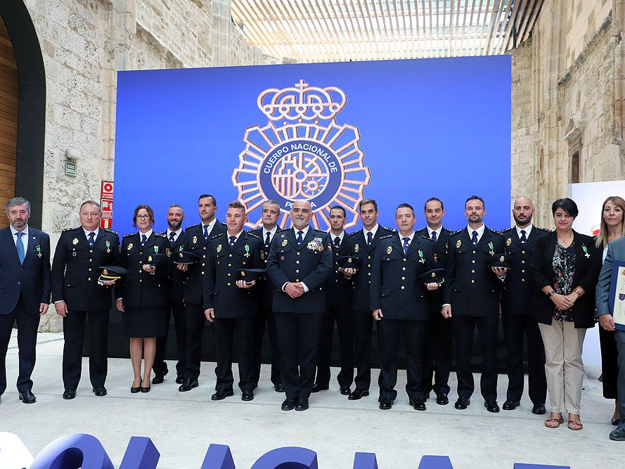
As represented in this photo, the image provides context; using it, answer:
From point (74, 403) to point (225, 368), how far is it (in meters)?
1.16

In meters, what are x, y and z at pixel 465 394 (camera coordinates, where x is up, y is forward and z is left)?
(-1.24, 4.36, -1.20)

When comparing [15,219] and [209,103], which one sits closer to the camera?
[15,219]

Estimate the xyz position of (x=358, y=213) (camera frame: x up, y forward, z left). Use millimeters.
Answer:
(256, 6820, -556)

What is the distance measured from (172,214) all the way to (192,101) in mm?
2738

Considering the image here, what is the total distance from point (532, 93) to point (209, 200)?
11.9m

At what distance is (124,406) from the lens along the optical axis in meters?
4.32

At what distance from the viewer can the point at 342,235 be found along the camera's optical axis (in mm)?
5139

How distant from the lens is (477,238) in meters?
4.38

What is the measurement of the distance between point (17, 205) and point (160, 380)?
1.94m

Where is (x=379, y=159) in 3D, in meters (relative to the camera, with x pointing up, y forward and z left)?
(0.92, 6.84, -0.81)

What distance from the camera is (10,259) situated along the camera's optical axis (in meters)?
4.47

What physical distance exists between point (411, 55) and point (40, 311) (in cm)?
1419

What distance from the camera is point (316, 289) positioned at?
434 cm

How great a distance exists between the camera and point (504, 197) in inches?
253

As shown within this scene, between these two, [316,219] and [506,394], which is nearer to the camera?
[506,394]

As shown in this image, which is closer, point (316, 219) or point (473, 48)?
point (316, 219)

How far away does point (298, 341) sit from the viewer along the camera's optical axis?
446 cm

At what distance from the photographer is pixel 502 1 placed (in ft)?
42.3

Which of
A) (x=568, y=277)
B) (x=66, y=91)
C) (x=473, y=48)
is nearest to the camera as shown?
(x=568, y=277)

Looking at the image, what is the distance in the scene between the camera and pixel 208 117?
7.23 meters

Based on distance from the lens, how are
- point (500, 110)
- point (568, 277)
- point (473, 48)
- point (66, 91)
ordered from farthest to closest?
1. point (473, 48)
2. point (66, 91)
3. point (500, 110)
4. point (568, 277)

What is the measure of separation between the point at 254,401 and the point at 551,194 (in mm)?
9912
